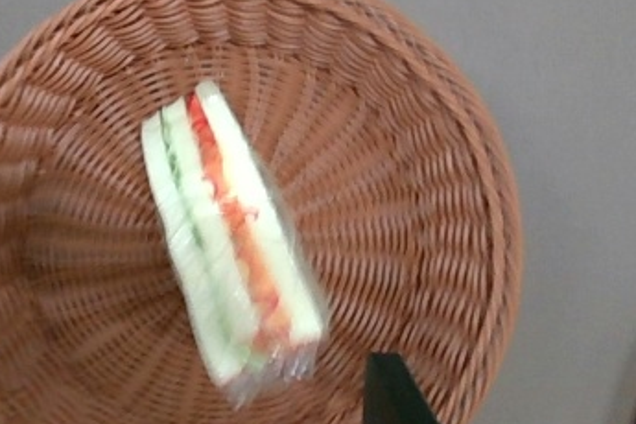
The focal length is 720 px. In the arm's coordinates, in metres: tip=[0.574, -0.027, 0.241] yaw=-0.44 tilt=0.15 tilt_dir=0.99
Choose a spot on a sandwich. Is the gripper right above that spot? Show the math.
Sandwich: at (222, 235)
Going straight down, the gripper lands at: (176, 247)
Gap right in the picture ≈ 0.019 m
Gap up in the picture ≈ 0.006 m
Picture right, in the arm's axes = (cos(yaw), sin(yaw)) = (cos(-0.44), sin(-0.44)) = (0.905, -0.426)
Picture up, in the arm's axes = (-sin(yaw), cos(yaw)) = (0.426, 0.905)
Move = gap right × picture right + gap up × picture up = 0.019 × (0.905, -0.426) + 0.006 × (0.426, 0.905) = (0.020, -0.003) m
New position = tip + move = (0.574, -0.027) + (0.020, -0.003) = (0.594, -0.030) m
Distance to move = √(0.020² + (-0.003)²) = 0.02022 m
Lined up (within 0.02 m)? 0.02022 ≥ 0.02, so no
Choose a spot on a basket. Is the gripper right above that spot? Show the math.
Basket: at (34, 292)
Going straight down, the gripper lands at: (176, 247)
Gap right in the picture ≈ -0.082 m
Gap up in the picture ≈ -0.037 m
Picture right, in the arm's axes = (cos(yaw), sin(yaw)) = (cos(-0.44), sin(-0.44)) = (0.905, -0.426)
Picture up, in the arm's axes = (-sin(yaw), cos(yaw)) = (0.426, 0.905)
Move = gap right × picture right + gap up × picture up = -0.082 × (0.905, -0.426) + (-0.037) × (0.426, 0.905) = (-0.090, 0.001) m
New position = tip + move = (0.574, -0.027) + (-0.090, 0.001) = (0.484, -0.026) m
Distance to move = √((-0.090)² + 0.001²) = 0.090 m
Lined up (within 0.02 m)? 0.090 ≥ 0.02, so no
